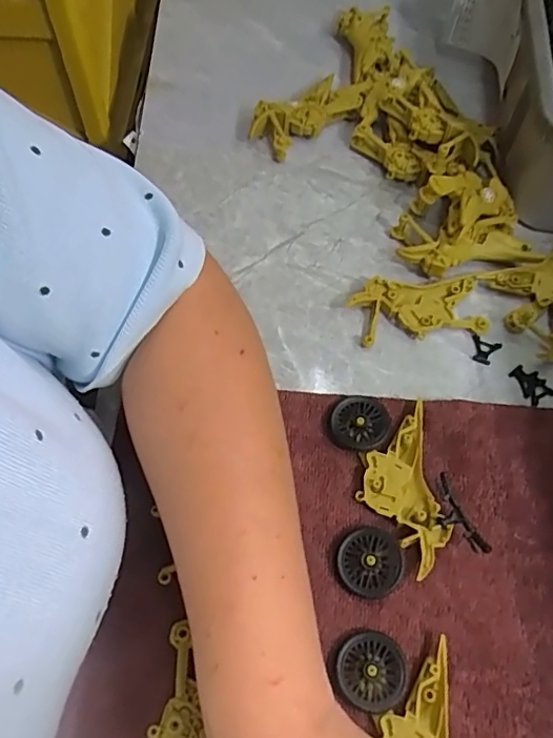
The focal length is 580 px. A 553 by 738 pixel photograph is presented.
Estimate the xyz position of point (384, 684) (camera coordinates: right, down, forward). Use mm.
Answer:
(56, 164, 303)

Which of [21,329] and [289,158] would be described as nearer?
[21,329]

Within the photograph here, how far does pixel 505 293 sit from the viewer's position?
43.5 centimetres

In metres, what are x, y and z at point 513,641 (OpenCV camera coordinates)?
(0.130, 0.150, 0.320)

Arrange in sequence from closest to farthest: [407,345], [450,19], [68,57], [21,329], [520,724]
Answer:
1. [21,329]
2. [520,724]
3. [407,345]
4. [68,57]
5. [450,19]

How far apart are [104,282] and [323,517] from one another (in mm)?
186

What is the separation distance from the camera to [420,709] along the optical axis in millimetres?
300

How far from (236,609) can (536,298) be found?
319 millimetres

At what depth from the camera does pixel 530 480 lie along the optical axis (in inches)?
14.22

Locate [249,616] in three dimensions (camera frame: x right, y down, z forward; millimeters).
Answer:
(-11, 102, 242)

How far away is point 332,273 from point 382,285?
4.1 cm

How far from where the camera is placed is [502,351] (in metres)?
0.414

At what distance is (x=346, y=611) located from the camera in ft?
1.065

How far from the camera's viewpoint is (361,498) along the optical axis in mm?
351

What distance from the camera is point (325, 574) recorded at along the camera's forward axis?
0.334 meters

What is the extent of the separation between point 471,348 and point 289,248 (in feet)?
0.512

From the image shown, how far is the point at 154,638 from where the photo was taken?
0.311 m

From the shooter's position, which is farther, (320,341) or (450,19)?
(450,19)

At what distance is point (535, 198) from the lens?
1.519 ft

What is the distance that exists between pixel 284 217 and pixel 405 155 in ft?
0.371

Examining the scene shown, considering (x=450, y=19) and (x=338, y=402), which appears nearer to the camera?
(x=338, y=402)

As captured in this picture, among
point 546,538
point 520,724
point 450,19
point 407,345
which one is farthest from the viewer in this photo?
point 450,19

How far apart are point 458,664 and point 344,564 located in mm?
79
